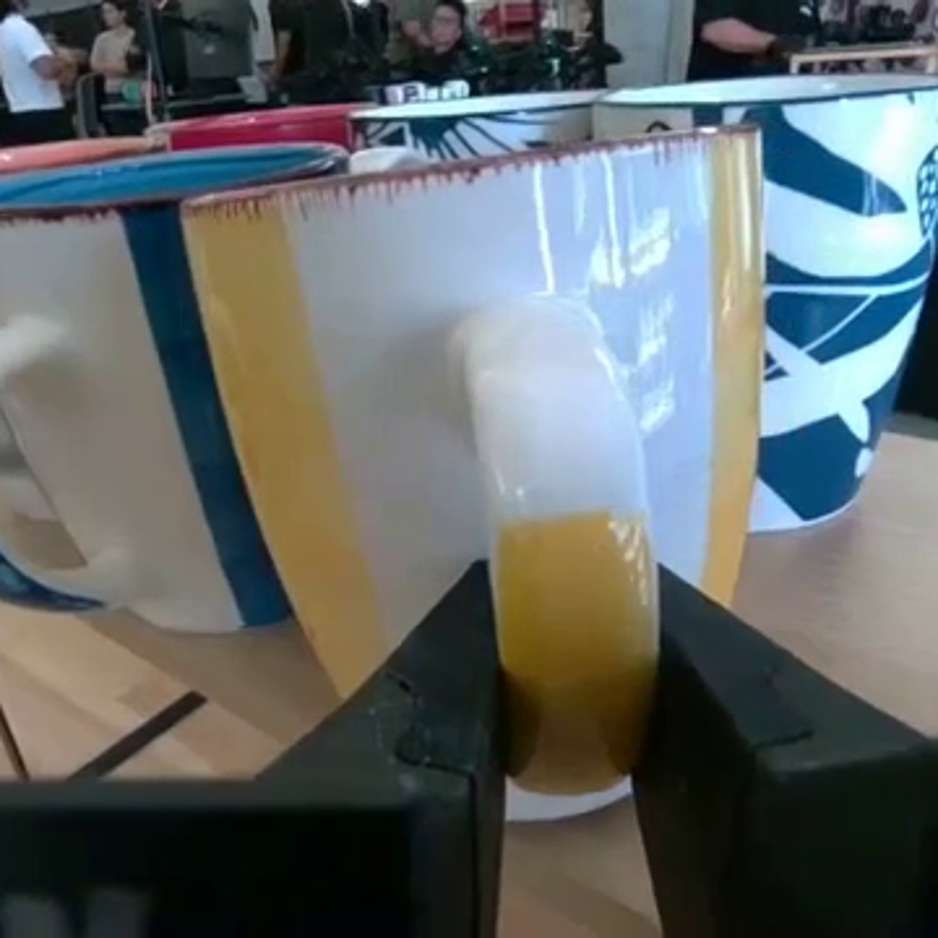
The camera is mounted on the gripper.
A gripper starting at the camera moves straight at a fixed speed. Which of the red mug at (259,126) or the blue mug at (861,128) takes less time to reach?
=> the blue mug
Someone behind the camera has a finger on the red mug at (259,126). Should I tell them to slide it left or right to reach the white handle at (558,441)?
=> right
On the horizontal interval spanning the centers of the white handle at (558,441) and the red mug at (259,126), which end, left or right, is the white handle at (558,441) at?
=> right
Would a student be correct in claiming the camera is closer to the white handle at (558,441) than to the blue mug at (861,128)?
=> yes
